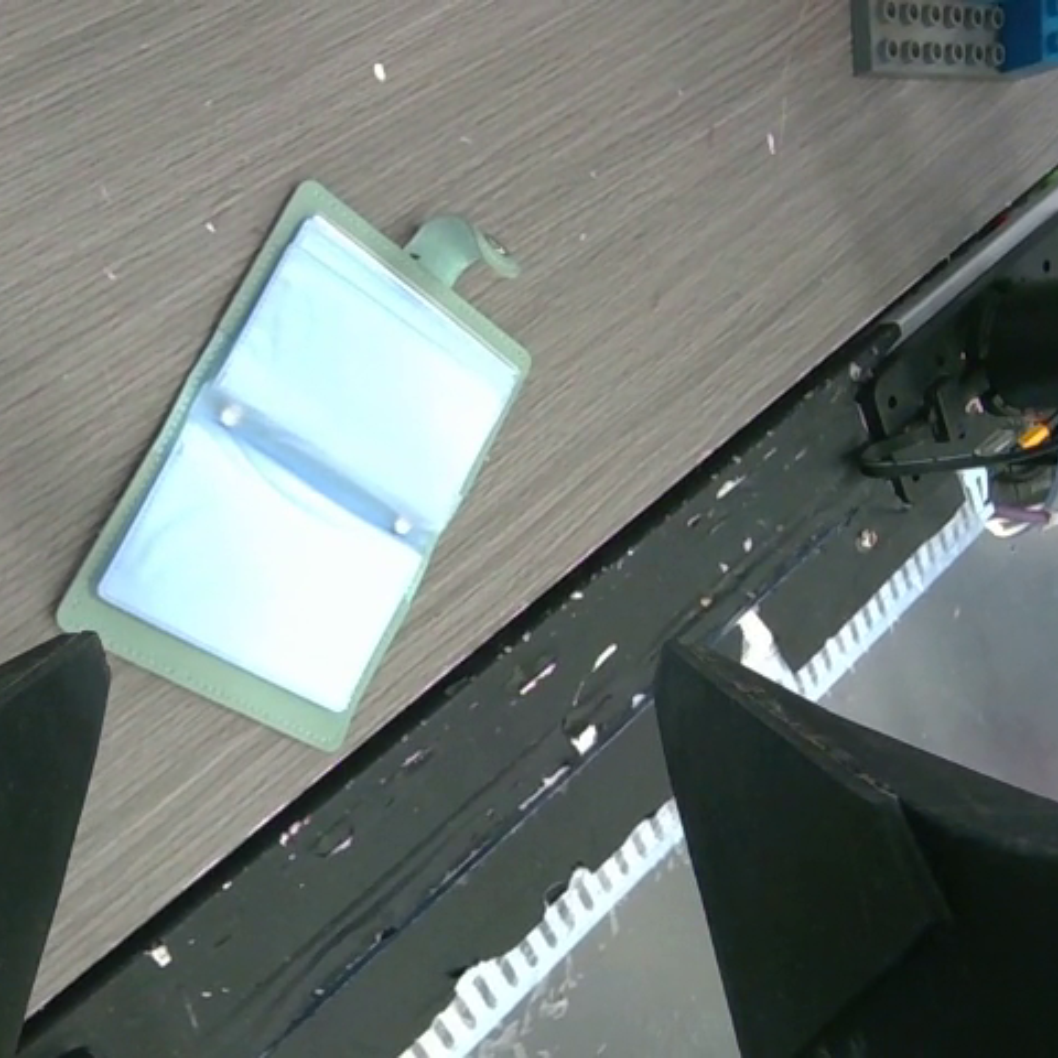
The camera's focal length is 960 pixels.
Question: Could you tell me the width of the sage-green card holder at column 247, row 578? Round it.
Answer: Approx. 10 cm.

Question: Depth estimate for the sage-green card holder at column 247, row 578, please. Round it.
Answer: Approx. 30 cm.

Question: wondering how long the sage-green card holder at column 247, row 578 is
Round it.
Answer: Approx. 17 cm.

